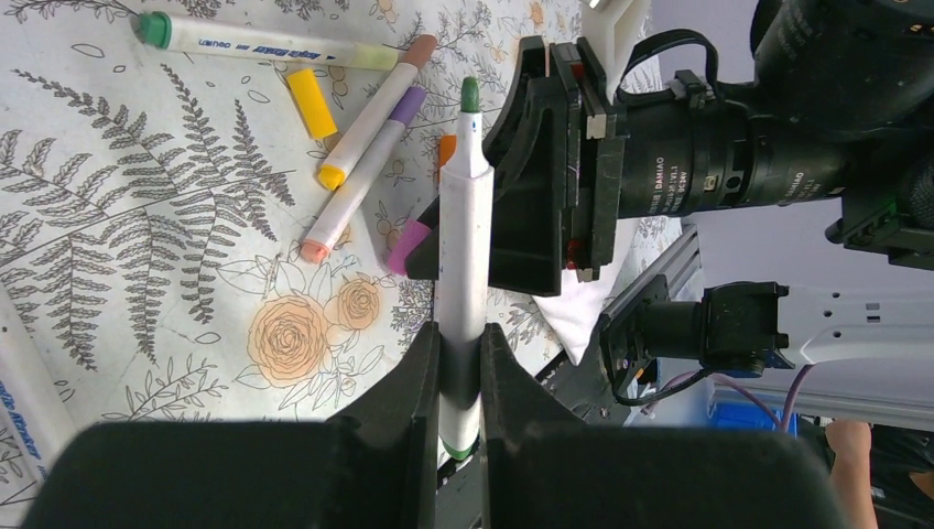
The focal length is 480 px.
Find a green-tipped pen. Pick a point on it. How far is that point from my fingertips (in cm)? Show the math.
Where the fingertips would meet: at (460, 331), depth ≈ 14.9 cm
Green-tipped pen: at (463, 231), depth ≈ 11.0 cm
Forward = object depth - fingertip depth = 11.0 - 14.9 = -3.9 cm
Right of the fingertips ≈ 0.1 cm
Down from the fingertips ≈ -2.8 cm
Total distance = √(forward² + right² + down²) = √((-3.9)² + 0.1² + (-2.8)²) = 4.8 cm
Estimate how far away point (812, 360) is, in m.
0.409
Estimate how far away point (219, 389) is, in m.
0.190
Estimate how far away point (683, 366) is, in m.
0.627
